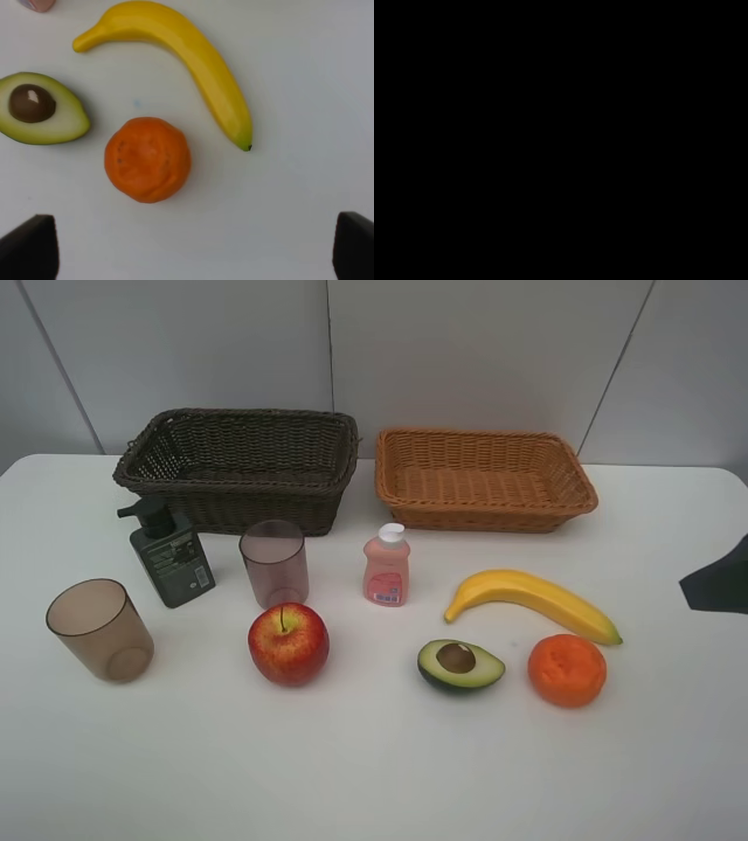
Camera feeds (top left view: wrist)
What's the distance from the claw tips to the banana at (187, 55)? 8.9 in.
